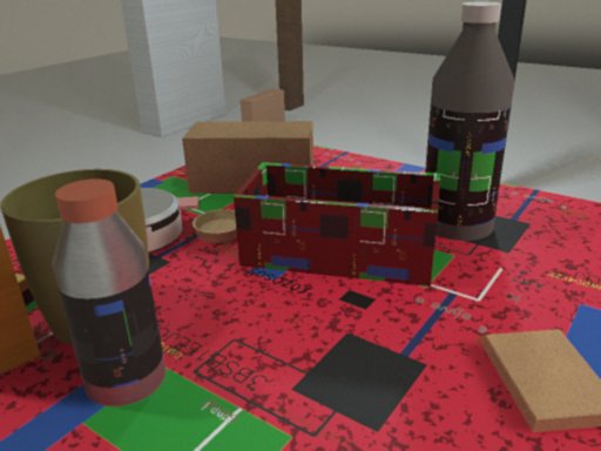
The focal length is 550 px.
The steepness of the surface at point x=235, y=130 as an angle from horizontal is 0 degrees.
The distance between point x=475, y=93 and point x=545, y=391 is 24 cm.
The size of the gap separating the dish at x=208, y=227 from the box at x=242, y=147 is 7 cm.
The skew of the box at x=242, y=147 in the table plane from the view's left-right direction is 4 degrees.
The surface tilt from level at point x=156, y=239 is 90 degrees.
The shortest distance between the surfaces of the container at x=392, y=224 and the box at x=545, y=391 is 8 cm.
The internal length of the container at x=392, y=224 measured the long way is 15 cm.
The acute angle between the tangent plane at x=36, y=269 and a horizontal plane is 87 degrees.
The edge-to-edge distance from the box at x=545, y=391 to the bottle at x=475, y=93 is 15 cm.
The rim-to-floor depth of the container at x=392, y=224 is 6 cm.
